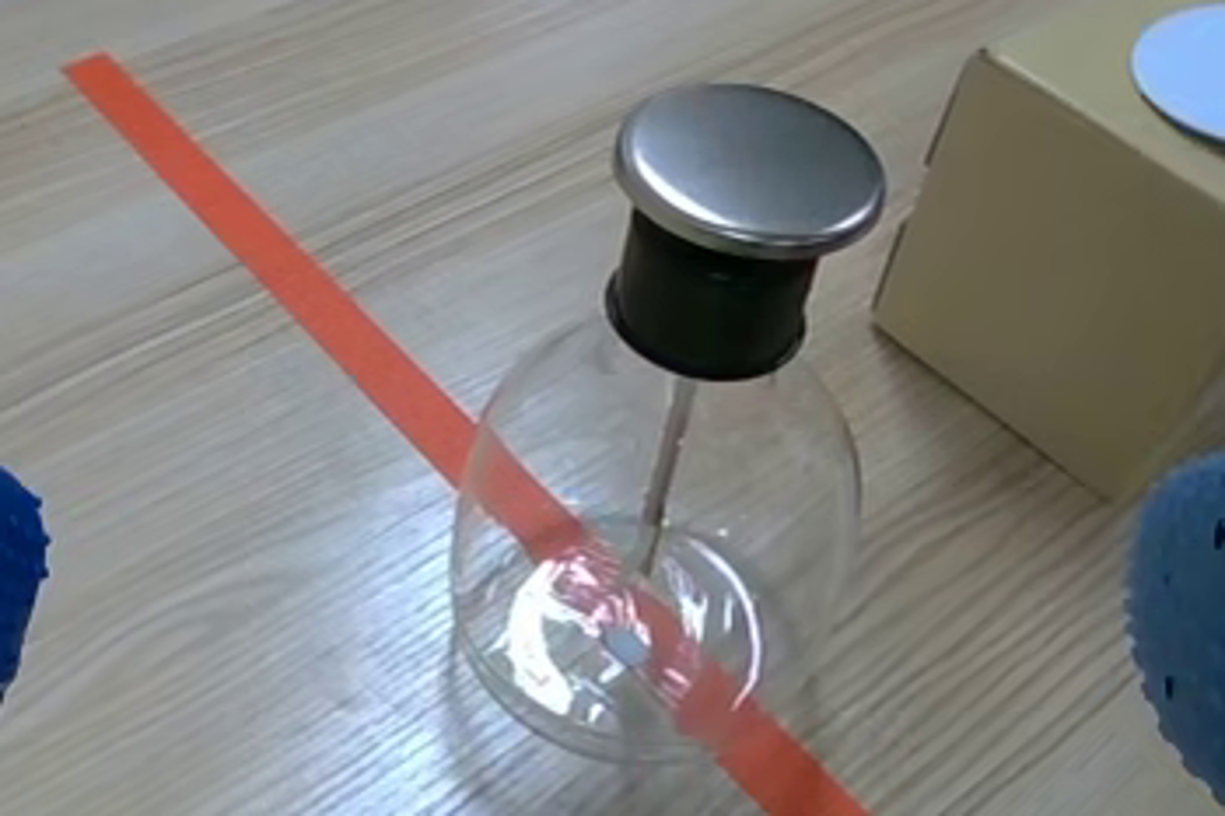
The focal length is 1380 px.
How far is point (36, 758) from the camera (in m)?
0.33
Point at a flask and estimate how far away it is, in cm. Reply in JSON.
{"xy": [659, 485], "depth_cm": 27.9}
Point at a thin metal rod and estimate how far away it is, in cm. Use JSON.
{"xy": [684, 386], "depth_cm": 27.2}
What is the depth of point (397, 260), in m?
0.45
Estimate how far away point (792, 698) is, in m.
0.35
